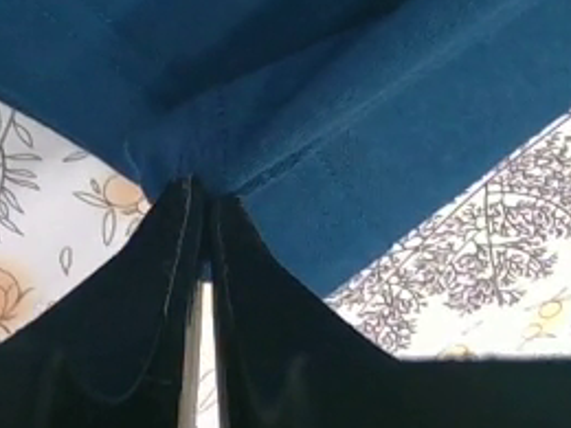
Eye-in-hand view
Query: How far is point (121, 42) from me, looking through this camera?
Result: 6.4 inches
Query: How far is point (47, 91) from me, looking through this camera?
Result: 6.5 inches
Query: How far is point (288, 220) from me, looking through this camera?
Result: 7.2 inches
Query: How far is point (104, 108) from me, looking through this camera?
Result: 6.7 inches
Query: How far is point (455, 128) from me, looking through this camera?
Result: 7.3 inches
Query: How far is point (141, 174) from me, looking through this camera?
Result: 6.9 inches
